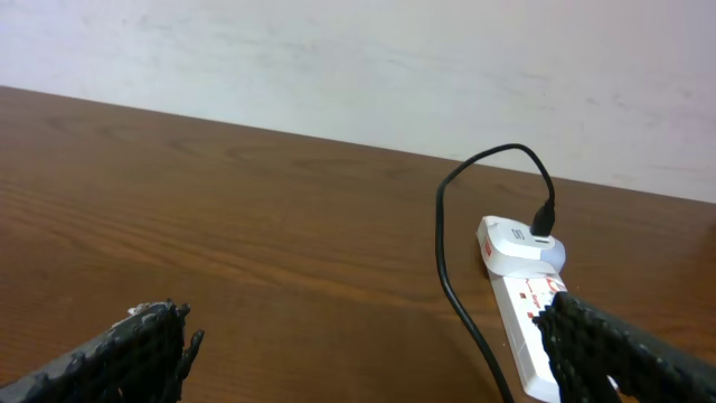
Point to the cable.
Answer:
(459, 302)

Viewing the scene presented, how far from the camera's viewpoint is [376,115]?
1.967 ft

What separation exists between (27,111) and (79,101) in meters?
0.081

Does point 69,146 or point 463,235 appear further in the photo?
point 69,146

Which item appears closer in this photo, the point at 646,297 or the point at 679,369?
the point at 679,369

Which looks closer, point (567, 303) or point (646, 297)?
point (567, 303)

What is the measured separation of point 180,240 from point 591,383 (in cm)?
36.4

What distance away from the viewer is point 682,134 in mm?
554

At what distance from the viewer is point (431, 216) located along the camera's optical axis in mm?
452

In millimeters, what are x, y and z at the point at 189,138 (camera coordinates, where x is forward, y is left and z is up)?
(571, 261, 97)

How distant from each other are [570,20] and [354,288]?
18.68 inches

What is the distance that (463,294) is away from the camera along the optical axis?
34.0cm

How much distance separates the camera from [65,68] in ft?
2.004

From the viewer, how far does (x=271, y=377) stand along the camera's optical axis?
0.252 meters

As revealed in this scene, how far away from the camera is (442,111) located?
1.914ft

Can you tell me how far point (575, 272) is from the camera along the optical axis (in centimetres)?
39.2

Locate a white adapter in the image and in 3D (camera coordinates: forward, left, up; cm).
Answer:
(520, 243), at (32.9, -15.1, -4.0)

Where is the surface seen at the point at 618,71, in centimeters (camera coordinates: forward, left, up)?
(52.2, -38.3, 18.7)

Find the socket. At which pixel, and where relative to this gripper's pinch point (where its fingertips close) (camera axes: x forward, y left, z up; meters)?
(526, 325), offset (0.197, -0.139, -0.067)

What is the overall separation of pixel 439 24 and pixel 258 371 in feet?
1.626
